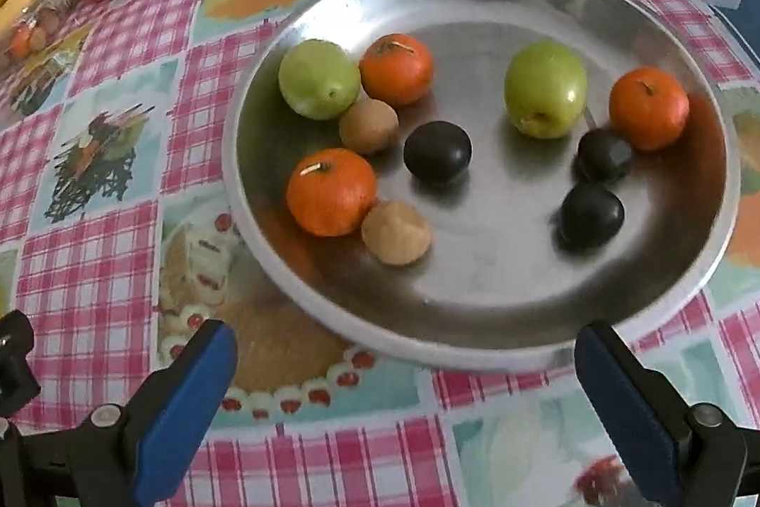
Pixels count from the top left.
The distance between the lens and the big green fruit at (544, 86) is 17 cm.
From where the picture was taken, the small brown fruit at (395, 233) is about 16 cm away.
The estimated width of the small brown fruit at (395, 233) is 3 cm.
